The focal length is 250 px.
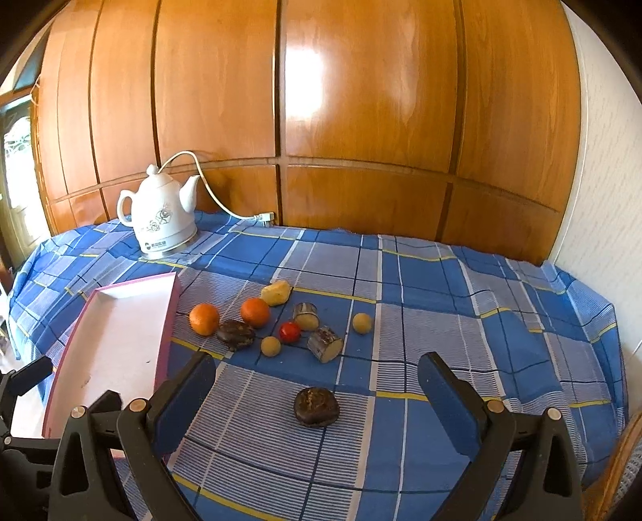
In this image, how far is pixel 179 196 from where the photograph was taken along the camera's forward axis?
0.446 metres

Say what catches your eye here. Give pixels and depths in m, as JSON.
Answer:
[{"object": "dark fruit", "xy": [316, 406], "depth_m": 0.210}, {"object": "red tomato", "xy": [290, 332], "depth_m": 0.295}, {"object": "blue checked cloth", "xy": [442, 289], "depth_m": 0.394}]

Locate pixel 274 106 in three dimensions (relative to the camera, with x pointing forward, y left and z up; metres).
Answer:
(0.436, 0.089, 0.380)

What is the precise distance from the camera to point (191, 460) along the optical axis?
0.546 feet

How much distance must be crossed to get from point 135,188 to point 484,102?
100.4 centimetres

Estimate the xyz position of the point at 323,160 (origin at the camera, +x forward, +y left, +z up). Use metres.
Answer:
(0.499, -0.018, 0.263)

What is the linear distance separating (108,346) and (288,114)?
0.552 m

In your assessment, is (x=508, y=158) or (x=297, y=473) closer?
(x=297, y=473)

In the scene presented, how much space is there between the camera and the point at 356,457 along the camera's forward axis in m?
0.184

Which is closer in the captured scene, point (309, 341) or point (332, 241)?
point (309, 341)

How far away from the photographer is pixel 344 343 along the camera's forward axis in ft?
1.000

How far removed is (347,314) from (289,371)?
0.401ft

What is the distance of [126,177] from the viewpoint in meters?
0.596

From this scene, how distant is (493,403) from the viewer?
62 millimetres

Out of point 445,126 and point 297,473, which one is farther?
point 445,126

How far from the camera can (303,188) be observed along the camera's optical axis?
54.4 centimetres

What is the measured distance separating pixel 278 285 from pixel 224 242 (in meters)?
0.223

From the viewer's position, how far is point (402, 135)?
0.427 m
